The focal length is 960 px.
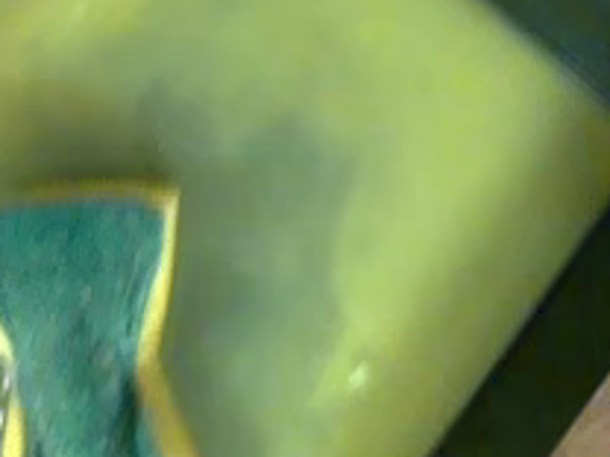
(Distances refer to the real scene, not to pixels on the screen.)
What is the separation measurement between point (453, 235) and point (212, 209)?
2.64 inches

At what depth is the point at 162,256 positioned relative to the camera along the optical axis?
0.23 metres

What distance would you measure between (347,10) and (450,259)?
7.3cm

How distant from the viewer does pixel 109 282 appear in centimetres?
21.9

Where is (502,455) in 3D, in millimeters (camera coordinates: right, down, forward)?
(50, 59, 244)

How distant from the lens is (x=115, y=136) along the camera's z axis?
0.25m

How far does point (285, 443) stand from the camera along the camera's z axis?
259mm

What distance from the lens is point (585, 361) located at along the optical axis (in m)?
0.24

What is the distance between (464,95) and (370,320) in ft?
0.22

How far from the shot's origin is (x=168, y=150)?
0.25 meters

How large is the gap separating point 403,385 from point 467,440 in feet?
0.08

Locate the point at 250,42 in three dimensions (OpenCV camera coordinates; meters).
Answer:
(-0.015, -0.049, 0.253)

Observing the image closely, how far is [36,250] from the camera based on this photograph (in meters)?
0.21

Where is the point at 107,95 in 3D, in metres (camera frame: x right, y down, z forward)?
(-0.051, -0.034, 0.246)

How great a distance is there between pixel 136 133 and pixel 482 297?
0.345ft

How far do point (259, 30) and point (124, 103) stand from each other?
0.04m

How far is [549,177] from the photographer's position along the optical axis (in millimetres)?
271

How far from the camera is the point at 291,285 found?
0.845ft
